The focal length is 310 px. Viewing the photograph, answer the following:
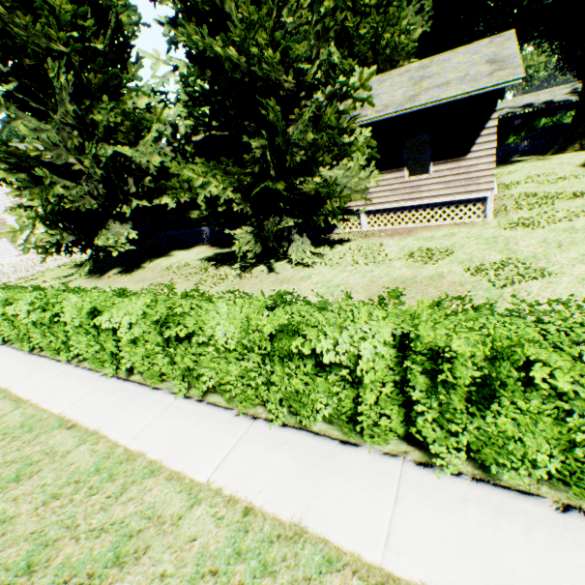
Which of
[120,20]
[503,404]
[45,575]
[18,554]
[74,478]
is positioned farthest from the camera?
[120,20]

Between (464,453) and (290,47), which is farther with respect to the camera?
(290,47)

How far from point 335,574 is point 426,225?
12.9 metres

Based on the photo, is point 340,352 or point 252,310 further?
point 252,310

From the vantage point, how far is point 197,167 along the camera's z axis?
9.69m

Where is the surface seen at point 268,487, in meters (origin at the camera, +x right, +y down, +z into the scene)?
(-0.29, 2.36, 3.71)

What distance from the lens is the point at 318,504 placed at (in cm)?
341

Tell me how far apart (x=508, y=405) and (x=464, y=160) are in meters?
11.5

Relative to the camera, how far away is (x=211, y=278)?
12.6 meters

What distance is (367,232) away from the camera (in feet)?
46.8

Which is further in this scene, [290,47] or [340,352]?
[290,47]

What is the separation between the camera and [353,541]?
302cm

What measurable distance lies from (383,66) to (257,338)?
18447 millimetres

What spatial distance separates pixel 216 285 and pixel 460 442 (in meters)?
9.68

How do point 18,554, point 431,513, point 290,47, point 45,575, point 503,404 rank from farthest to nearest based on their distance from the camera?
1. point 290,47
2. point 18,554
3. point 45,575
4. point 431,513
5. point 503,404

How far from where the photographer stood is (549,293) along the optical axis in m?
6.51

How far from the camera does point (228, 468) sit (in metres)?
4.08

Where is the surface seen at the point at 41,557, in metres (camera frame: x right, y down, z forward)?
(-2.86, 3.01, 3.50)

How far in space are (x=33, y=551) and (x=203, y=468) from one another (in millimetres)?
2008

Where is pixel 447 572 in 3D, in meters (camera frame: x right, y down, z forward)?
(1.34, 2.43, 2.66)

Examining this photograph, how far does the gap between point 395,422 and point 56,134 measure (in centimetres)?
1737

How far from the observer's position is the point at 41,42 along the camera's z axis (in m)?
12.5

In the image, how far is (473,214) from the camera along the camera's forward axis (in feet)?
43.6
